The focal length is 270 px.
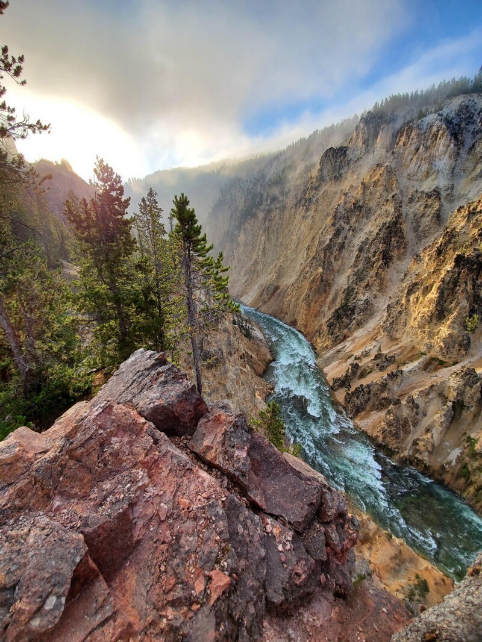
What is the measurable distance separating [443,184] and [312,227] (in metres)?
27.0

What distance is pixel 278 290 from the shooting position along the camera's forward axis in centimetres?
6556

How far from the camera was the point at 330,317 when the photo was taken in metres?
42.8

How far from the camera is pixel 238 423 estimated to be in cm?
970

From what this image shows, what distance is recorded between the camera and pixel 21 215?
145 feet

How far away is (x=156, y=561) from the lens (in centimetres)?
600

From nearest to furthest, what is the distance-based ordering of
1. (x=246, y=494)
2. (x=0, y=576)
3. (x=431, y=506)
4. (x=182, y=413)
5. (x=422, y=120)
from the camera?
(x=0, y=576) < (x=246, y=494) < (x=182, y=413) < (x=431, y=506) < (x=422, y=120)

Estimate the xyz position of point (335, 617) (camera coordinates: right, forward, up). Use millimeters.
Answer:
(2535, 7273, -7977)

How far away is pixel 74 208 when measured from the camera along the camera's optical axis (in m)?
16.2

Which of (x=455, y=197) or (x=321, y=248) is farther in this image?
(x=321, y=248)

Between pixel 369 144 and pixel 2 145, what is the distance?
2656 inches

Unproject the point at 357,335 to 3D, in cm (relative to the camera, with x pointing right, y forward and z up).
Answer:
(1558, 3616, -189)

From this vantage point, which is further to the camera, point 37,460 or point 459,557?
point 459,557

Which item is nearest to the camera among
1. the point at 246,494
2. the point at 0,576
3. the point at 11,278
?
the point at 0,576

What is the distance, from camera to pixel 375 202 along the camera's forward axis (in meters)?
46.7

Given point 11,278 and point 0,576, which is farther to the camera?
point 11,278

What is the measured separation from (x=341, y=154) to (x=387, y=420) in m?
62.6

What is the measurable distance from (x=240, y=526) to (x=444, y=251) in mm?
32693

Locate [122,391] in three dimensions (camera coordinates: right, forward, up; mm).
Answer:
(-4697, 10680, -2795)

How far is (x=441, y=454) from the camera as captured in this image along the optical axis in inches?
745

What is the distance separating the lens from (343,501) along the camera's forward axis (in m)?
9.41

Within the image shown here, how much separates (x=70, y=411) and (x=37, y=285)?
8142 millimetres

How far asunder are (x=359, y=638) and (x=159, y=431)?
24.8ft
